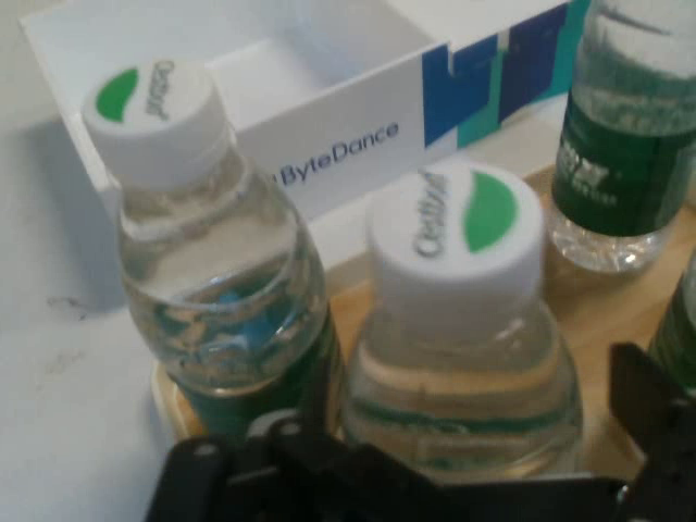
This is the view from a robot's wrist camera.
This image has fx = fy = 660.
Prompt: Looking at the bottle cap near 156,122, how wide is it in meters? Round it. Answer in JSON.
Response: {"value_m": 0.03}

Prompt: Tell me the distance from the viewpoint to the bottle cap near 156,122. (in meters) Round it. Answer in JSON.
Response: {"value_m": 0.15}

